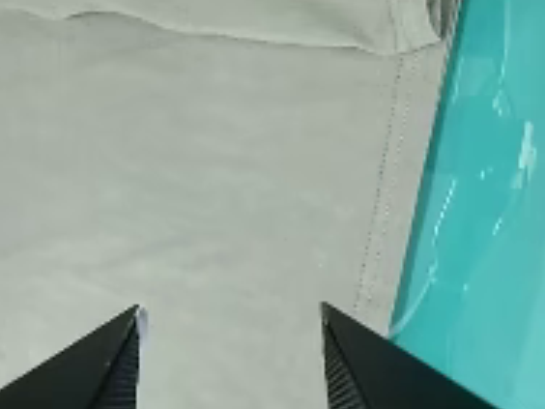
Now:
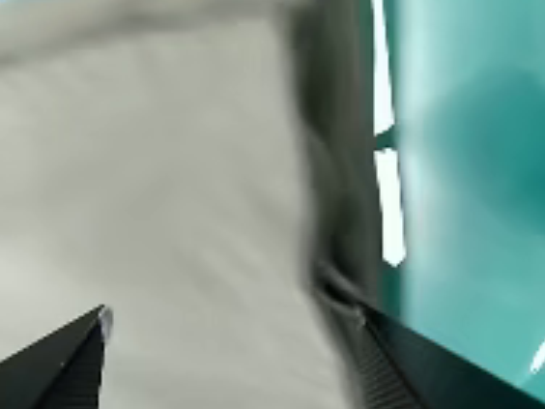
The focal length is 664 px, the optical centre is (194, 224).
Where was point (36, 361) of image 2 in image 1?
on the gripper
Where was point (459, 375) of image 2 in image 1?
on the gripper
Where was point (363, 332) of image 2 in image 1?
on the gripper
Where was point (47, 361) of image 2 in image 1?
on the gripper
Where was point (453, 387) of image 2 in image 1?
on the gripper
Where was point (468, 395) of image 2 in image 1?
on the gripper
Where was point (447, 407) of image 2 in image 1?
on the gripper
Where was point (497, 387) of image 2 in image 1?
on the gripper
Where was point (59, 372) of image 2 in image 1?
on the gripper
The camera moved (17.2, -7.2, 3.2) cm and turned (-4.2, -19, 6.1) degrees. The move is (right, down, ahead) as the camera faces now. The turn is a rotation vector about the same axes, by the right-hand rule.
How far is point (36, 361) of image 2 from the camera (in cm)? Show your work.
In image 1: it moves with the camera, so can't triangulate
Depth by eye ≈ 13.3 cm
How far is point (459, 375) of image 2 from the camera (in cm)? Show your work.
In image 1: it moves with the camera, so can't triangulate
Depth by eye ≈ 12.1 cm
